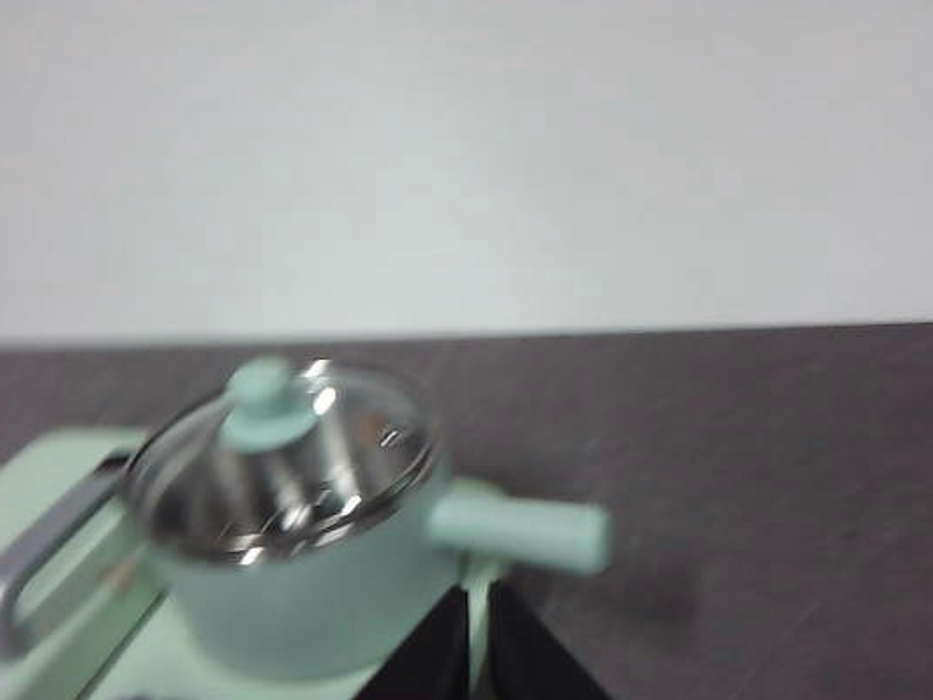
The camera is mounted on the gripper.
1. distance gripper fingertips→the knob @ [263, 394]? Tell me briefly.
Measured from the fingertips, the knob @ [263, 394] is 27.4cm away.
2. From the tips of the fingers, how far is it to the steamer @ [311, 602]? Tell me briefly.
Measured from the fingertips, the steamer @ [311, 602] is 24.9cm away.
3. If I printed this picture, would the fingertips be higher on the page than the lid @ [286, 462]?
No.
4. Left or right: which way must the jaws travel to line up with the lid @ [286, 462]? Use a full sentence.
For alignment with the lid @ [286, 462], the direction of travel is left.
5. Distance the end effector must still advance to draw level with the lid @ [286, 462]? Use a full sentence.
In the pointing direction, the distance still to close between the jaws and the lid @ [286, 462] is 24.4cm.
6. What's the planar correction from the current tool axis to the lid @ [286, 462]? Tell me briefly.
Shift 9.0cm left and 8.5cm down.
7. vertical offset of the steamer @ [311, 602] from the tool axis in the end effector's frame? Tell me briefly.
Shift 13.2cm down.
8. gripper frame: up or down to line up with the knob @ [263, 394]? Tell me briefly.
Move down.
